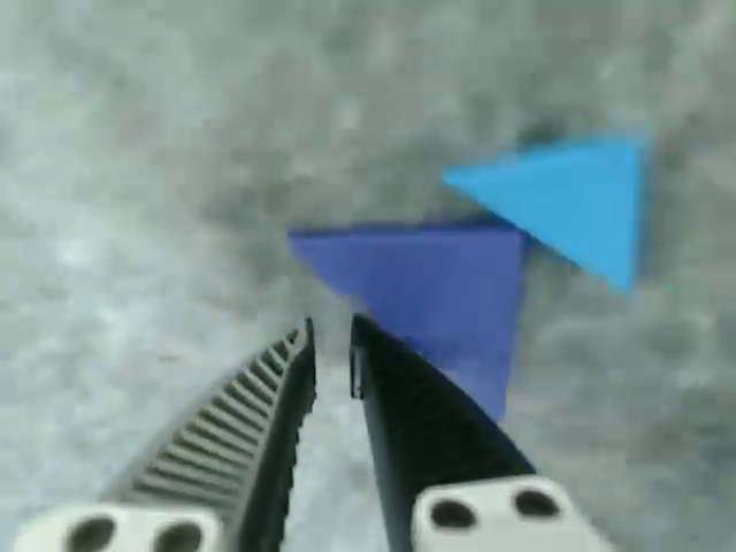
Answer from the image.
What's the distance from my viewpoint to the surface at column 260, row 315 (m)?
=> 0.109
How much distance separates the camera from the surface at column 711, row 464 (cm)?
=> 14.4
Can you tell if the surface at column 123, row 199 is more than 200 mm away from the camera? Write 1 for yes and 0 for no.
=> 0
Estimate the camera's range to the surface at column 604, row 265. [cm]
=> 10.4
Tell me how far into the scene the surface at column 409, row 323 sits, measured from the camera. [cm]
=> 11.0
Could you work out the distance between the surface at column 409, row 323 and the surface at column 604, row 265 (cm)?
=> 4.0
